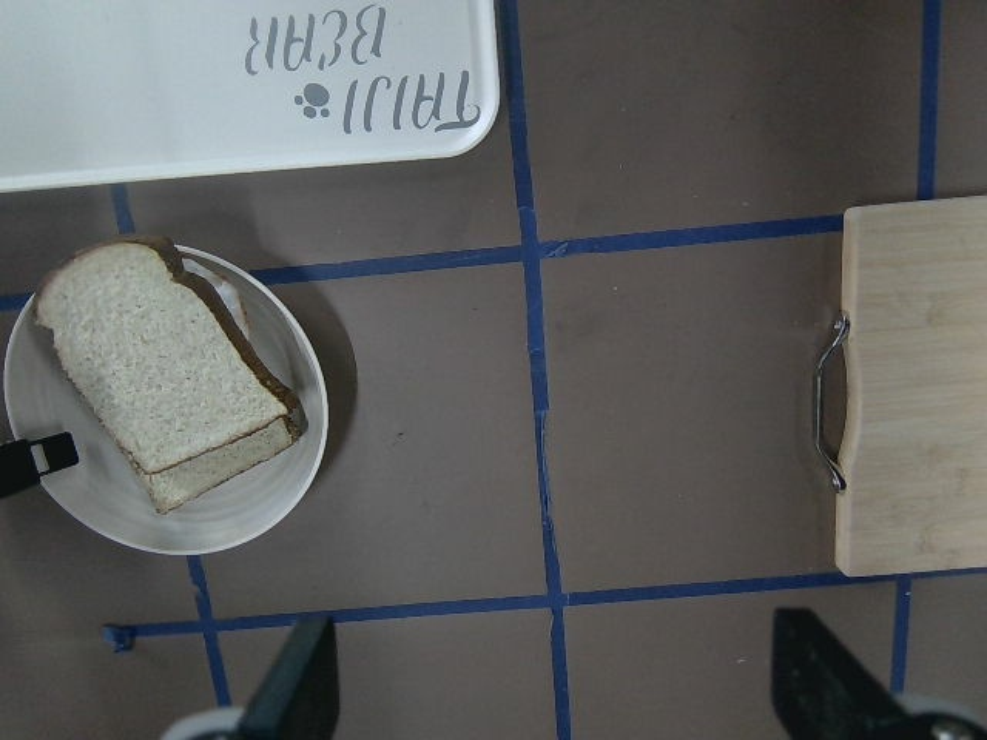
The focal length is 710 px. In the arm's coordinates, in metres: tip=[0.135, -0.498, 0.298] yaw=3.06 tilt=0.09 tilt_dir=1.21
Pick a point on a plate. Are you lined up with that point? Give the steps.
Plate: pixel (101, 492)
Spot straight below the gripper: (529, 375)
Gap right in the picture ≈ -0.280 m
Gap up in the picture ≈ -0.073 m
Picture right, in the arm's axes = (cos(yaw), sin(yaw)) = (cos(3.06), sin(3.06)) = (-0.997, 0.082)
Picture up, in the arm's axes = (-sin(yaw), cos(yaw)) = (-0.082, -0.997)
Move = gap right × picture right + gap up × picture up = -0.280 × (-0.997, 0.082) + (-0.073) × (-0.082, -0.997) = (0.285, 0.050) m
Target = tip + move = (0.135, -0.498) + (0.285, 0.050) = (0.420, -0.448) m
Length of the move = √(0.285² + 0.050²) = 0.289 m
Lined up (within 0.02 m)? 0.289 ≥ 0.02, so no
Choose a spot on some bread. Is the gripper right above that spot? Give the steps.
Bread: pixel (151, 347)
Spot straight below the gripper: (529, 375)
Gap right in the picture ≈ -0.224 m
Gap up in the picture ≈ 0.026 m
Picture right, in the arm's axes = (cos(yaw), sin(yaw)) = (cos(3.06), sin(3.06)) = (-0.997, 0.082)
Picture up, in the arm's axes = (-sin(yaw), cos(yaw)) = (-0.082, -0.997)
Move = gap right × picture right + gap up × picture up = -0.224 × (-0.997, 0.082) + 0.026 × (-0.082, -0.997) = (0.221, -0.044) m
Target = tip + move = (0.135, -0.498) + (0.221, -0.044) = (0.356, -0.542) m
Length of the move = √(0.221² + (-0.044)²) = 0.225 m
Lined up (within 0.02 m)? 0.225 ≥ 0.02, so no
